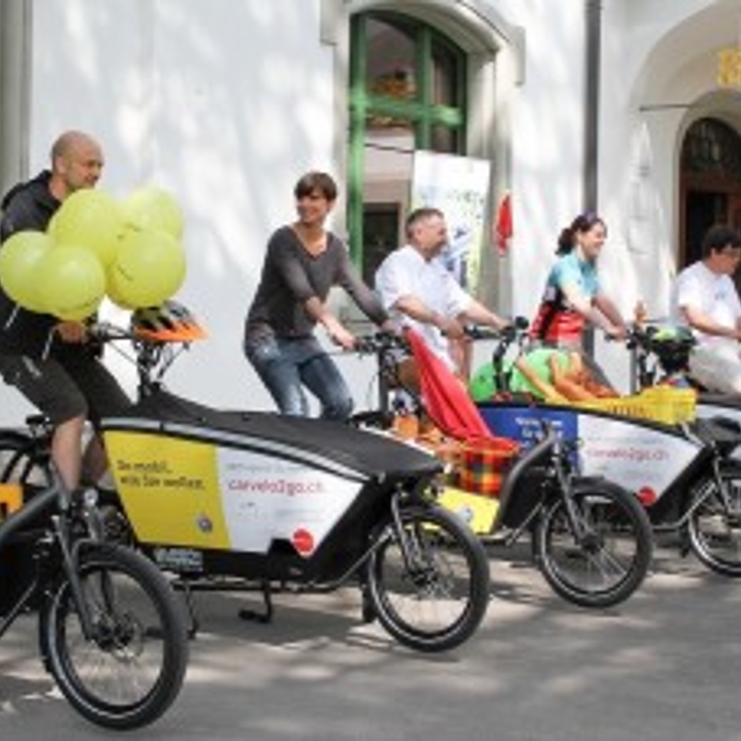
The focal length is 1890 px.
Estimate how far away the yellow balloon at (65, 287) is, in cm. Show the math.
Endpoints: (68, 243), (68, 321)
True span ≈ 24.4 cm
Span in the image = 321 - 243 = 78 px
Distance = focal length · true span / span in the image = 1890 · 24.4 / 78 = 591.2 cm
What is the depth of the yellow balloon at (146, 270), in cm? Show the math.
Endpoints: (106, 270), (187, 270)
True span ≈ 26.0 cm
Span in the image = 187 - 106 = 81 px
Distance = focal length · true span / span in the image = 1890 · 26.0 / 81 = 606.7 cm
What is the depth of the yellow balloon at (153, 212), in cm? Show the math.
Endpoints: (123, 214), (183, 214)
True span ≈ 20.2 cm
Span in the image = 183 - 123 = 60 px
Distance = focal length · true span / span in the image = 1890 · 20.2 / 60 = 636.3 cm
